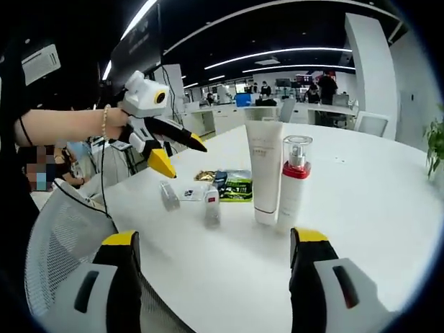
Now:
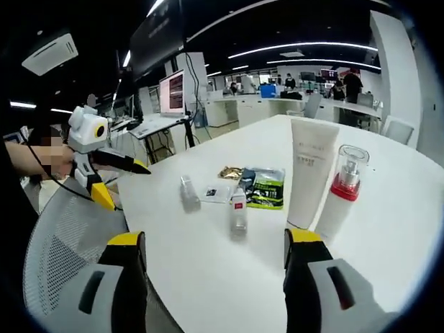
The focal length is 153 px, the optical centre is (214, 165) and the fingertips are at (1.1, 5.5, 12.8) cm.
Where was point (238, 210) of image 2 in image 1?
[211, 203]
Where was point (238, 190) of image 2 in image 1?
[211, 188]
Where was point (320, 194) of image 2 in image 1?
[277, 179]
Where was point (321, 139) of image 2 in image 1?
[270, 132]
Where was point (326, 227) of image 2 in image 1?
[286, 206]
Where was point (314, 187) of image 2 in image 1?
[270, 174]
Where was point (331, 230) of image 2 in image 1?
[291, 208]
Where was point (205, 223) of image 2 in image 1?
[184, 218]
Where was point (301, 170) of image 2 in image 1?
[257, 161]
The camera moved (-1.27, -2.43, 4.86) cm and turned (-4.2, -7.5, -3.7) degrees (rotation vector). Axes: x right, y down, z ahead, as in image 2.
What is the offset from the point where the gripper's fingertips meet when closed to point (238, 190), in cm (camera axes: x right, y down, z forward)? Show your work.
Match in image 1: (211, 188)
Lens distortion: small
Without the rotation = (211, 188) rotated by (4.2, 7.5, 3.7) degrees = (230, 177)
Disparity in y = 177 - 190 = -13 px
Pixels from centre = 177 - 165 = 12 px
Depth = (focal length · move down - pixels from centre · move ahead) / disparity = (153 · (-2.43) - 12 · 4.86) / (-13) = (-371.79 - 58.32) / (-13) = -430.11 / (-13) = 33.1 cm
Right of the camera ≈ 5.3 cm
Down from the camera ≈ 5.6 cm
Offset = (right, down, depth) - fingertips = (5.3, 5.6, 33.1) - (1.1, 5.5, 12.8) = (4.2, 0.1, 20.3) cm
Would closing now pinch that exact spot? no
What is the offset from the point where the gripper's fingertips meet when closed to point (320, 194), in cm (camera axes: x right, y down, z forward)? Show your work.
Match in image 1: (277, 179)
Lens distortion: too large to triangulate
Depth by eye ≈ 15.9 cm
Right of the camera ≈ 13.7 cm
Down from the camera ≈ 3.8 cm
Offset = (right, down, depth) - fingertips = (13.7, 3.8, 15.9) - (1.1, 5.5, 12.8) = (12.6, -1.7, 3.1) cm
Would closing now pinch that exact spot? no
